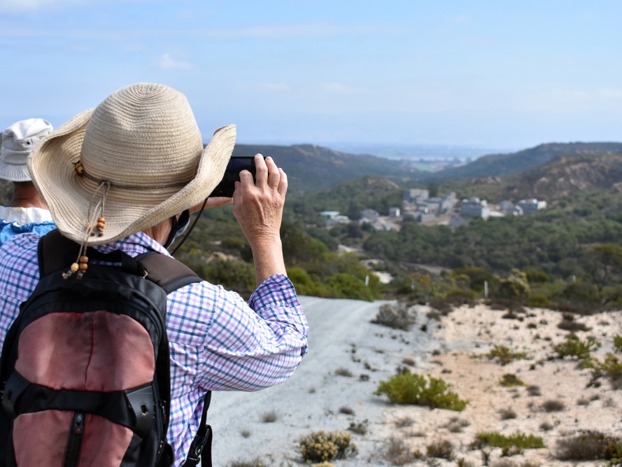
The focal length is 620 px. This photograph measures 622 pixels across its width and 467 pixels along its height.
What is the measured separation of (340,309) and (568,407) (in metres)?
8.38

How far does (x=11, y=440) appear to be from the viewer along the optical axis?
1.27 meters

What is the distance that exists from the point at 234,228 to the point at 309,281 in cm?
1843

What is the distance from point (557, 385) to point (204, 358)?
993 cm

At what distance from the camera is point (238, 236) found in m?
34.6

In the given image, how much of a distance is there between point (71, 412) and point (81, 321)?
18 cm

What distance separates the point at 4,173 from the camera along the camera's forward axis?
2465 millimetres

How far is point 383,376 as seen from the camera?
1060 centimetres

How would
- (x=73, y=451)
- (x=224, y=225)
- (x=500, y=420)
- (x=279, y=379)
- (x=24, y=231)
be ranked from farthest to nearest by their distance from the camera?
1. (x=224, y=225)
2. (x=500, y=420)
3. (x=24, y=231)
4. (x=279, y=379)
5. (x=73, y=451)

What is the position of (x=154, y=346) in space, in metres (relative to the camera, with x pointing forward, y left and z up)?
(1.24, 0.31, -0.23)

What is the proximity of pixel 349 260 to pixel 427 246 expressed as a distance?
83.3ft

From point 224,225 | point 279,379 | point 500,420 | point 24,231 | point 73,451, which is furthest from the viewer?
point 224,225

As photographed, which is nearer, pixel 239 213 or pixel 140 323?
pixel 140 323

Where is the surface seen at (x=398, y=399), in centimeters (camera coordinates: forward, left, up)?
(874, -124, -235)

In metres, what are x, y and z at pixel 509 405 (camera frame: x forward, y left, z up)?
(8.96, -2.86, -2.49)

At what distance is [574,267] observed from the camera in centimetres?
4066

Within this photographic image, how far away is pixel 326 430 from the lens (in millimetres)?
7243

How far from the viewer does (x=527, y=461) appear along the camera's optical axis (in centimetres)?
599

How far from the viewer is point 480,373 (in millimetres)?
11283

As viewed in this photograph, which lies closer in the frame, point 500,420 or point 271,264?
point 271,264

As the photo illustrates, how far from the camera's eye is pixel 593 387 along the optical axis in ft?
31.1

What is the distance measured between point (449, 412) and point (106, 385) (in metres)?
7.79

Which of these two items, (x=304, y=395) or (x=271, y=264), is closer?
(x=271, y=264)
